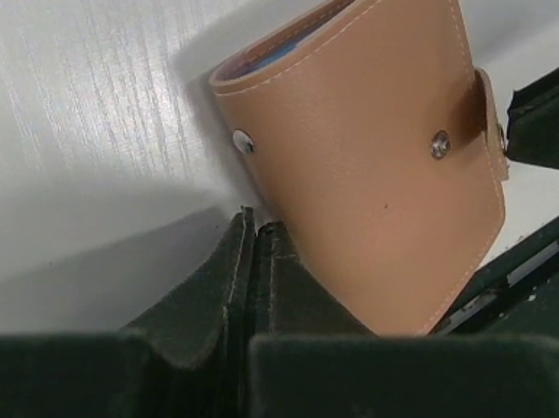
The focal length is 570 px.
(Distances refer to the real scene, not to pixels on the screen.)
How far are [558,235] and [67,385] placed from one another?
28.1 cm

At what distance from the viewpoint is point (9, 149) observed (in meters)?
0.119

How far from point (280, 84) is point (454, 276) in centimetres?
9.5

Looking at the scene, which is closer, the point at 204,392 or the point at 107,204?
the point at 204,392

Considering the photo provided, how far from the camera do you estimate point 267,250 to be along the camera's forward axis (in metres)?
0.118

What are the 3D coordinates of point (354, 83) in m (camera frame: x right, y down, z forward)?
(0.018, -0.031, 0.137)

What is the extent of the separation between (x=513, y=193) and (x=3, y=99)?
19.0 centimetres

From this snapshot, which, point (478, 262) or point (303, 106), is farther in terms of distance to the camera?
point (478, 262)

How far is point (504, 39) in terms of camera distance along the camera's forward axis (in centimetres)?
19.8

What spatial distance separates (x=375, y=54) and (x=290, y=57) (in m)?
0.027

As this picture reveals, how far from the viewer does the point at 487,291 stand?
261 mm

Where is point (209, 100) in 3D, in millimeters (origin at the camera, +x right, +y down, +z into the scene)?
(-18, -27, 141)

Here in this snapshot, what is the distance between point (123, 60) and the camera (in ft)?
0.413

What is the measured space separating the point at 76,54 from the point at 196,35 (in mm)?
29

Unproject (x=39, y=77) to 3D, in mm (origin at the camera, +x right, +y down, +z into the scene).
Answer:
(-50, -28, 118)

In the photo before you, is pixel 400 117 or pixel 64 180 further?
pixel 400 117

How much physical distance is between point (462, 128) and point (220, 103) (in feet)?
0.258

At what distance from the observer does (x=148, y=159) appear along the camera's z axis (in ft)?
0.448

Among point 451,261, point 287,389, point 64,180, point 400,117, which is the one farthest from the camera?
point 451,261

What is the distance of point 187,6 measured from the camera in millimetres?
130

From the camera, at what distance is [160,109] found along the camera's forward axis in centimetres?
13.4

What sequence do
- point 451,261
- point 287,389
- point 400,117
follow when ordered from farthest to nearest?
point 451,261
point 400,117
point 287,389

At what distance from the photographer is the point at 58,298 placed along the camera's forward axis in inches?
5.30
